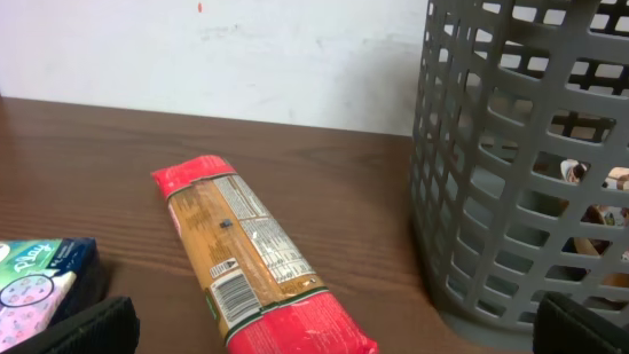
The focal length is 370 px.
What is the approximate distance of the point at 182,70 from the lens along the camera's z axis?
0.599m

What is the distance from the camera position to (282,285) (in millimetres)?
276

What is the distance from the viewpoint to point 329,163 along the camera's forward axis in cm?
51.9

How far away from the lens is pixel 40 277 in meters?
0.230

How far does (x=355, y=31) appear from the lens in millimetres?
550

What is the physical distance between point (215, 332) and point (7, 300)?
0.129 metres

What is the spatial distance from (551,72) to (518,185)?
5.8 cm

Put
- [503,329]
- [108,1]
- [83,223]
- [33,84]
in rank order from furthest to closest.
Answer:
[33,84] → [108,1] → [83,223] → [503,329]

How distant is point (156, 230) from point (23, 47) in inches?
18.64

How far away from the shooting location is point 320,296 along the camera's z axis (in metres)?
0.270

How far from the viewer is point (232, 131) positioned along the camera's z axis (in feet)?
1.926

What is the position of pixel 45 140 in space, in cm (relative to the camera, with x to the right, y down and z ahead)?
(-37.3, -5.1, 51.0)

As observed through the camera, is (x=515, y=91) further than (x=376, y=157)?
No

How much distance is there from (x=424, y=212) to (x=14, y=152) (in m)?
0.512

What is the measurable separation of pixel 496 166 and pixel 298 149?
1.226 feet

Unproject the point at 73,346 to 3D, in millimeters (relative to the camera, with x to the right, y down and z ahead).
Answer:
(-47, 33, 71)

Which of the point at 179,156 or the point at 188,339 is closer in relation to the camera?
the point at 188,339

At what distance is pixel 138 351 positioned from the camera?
252mm

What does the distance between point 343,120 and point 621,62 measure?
1.587 feet

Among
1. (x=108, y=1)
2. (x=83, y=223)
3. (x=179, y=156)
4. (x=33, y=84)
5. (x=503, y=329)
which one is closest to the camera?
(x=503, y=329)

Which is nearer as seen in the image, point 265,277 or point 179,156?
point 265,277

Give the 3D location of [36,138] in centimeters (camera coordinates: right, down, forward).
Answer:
(-39.0, -5.4, 51.5)

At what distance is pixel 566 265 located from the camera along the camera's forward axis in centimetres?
20.5
